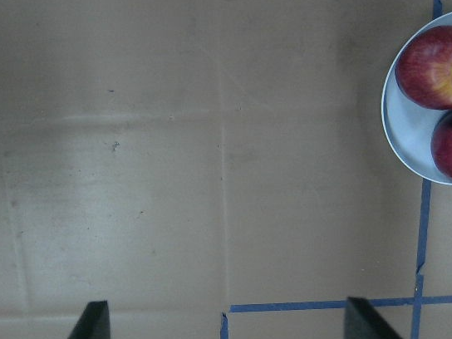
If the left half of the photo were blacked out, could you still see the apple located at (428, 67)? yes
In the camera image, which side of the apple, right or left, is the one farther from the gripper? right
